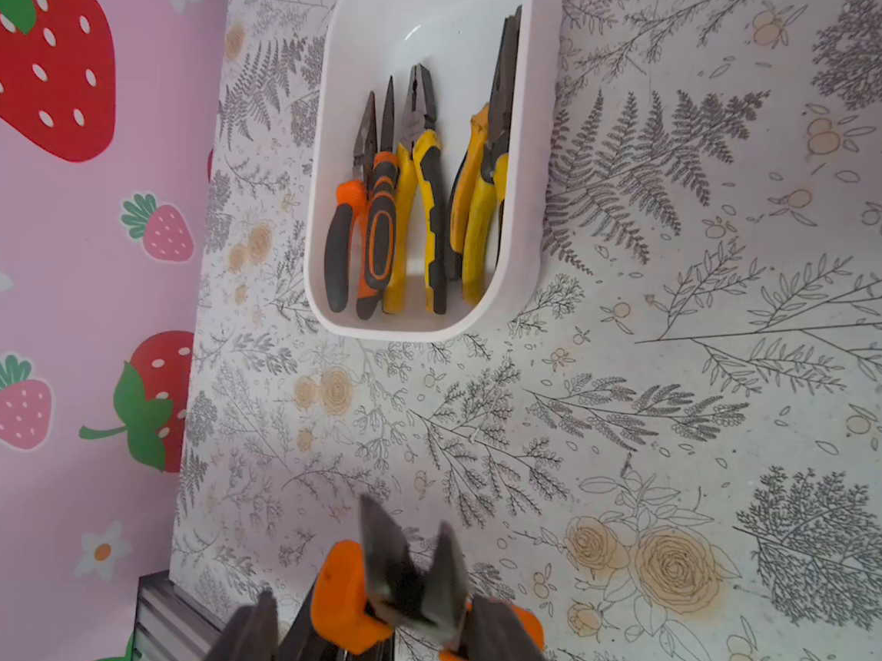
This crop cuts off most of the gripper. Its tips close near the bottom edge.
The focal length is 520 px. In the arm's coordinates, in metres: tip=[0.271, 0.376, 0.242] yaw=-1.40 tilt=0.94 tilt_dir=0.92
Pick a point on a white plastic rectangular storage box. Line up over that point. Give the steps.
White plastic rectangular storage box: at (425, 5)
Where the gripper would land: (678, 513)
Gap right in the picture ≈ -0.134 m
Gap up in the picture ≈ 0.332 m
Picture right, in the arm's axes = (cos(yaw), sin(yaw)) = (cos(-1.40), sin(-1.40)) = (0.170, -0.985)
Picture up, in the arm's axes = (-sin(yaw), cos(yaw)) = (0.985, 0.170)
Move = gap right × picture right + gap up × picture up = -0.134 × (0.170, -0.985) + 0.332 × (0.985, 0.170) = (0.304, 0.188) m
Goal = tip + move = (0.271, 0.376) + (0.304, 0.188) = (0.575, 0.564) m
Length of the move = √(0.304² + 0.188²) = 0.357 m
Lined up already (within 0.02 m)? 0.357 ≥ 0.02, so no
